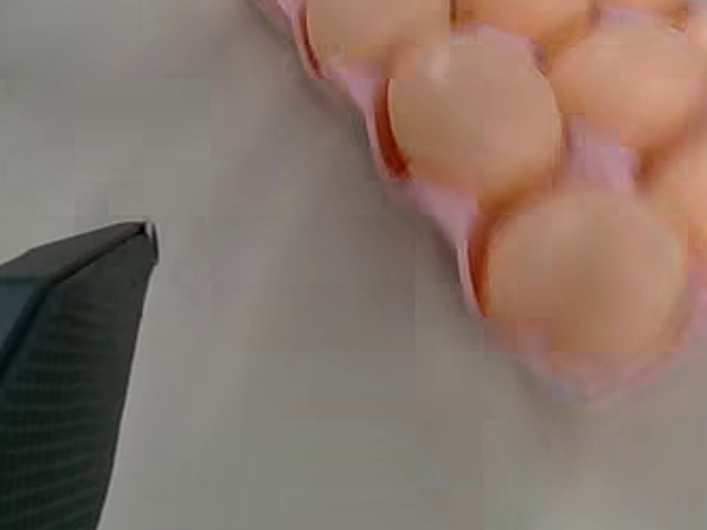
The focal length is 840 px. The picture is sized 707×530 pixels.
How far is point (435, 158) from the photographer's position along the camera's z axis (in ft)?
0.656

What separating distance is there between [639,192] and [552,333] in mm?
45

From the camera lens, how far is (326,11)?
9.16 inches

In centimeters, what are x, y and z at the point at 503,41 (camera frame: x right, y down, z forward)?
(4.0, -5.9, 21.6)

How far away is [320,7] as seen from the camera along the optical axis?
0.771 ft

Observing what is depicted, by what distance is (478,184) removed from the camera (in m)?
0.196

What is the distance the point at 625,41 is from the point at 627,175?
4.2cm

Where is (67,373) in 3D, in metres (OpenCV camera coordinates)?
(-0.026, 0.010, 0.078)

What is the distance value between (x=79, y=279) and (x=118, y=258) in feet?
0.038

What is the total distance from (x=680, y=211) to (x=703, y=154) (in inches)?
0.79

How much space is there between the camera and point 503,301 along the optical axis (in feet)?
0.609

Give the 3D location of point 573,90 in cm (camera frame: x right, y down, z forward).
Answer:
(5.9, -4.7, 21.9)

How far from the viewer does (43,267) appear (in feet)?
0.261

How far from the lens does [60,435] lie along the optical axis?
7.6cm

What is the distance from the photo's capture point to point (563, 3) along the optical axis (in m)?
0.236

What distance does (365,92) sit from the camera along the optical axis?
22.5 cm
